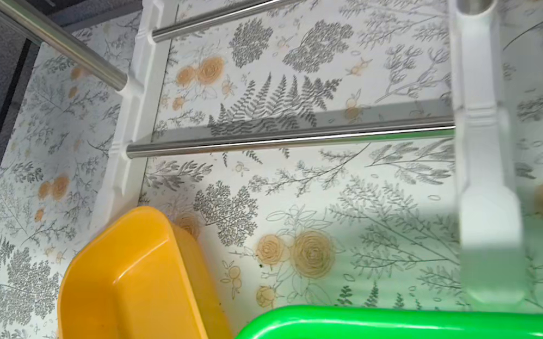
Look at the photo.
Say whether pixel (x=111, y=130) sits closer to the lens than pixel (x=270, y=97) does. Write 1 for yes and 0 for no.

0

Work out how far pixel (x=279, y=258) is from the camera's viewpoint. Answer in centimetres.

35.4 cm.

how far away is pixel (x=343, y=28) from pixel (x=60, y=199)
Answer in centimetres.

44.7 cm.

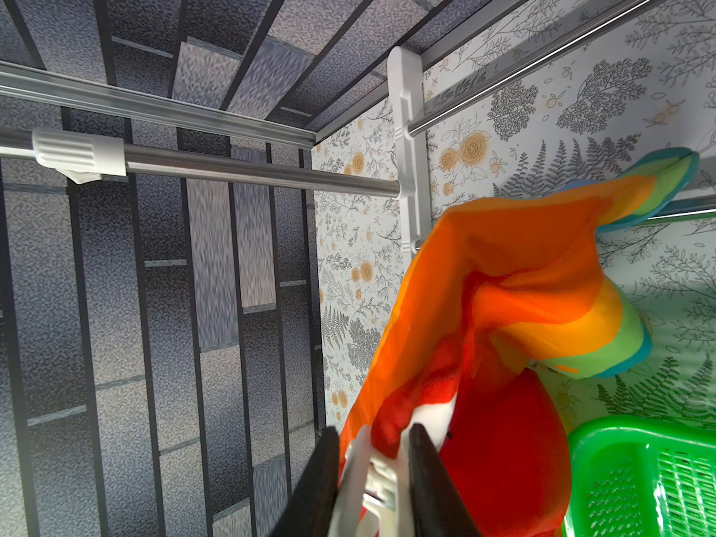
Say whether pixel (x=690, y=201) sits closer to the lens than pixel (x=239, y=363) does. Write 1 for yes and 0 for no.

1

Work out how far pixel (x=98, y=196) is from the camera's viewpoint. Answer in centimetres.

56.3 cm.

how far away is pixel (x=245, y=429) from pixel (x=98, y=196)
Answer in centimetres.

54.3 cm.

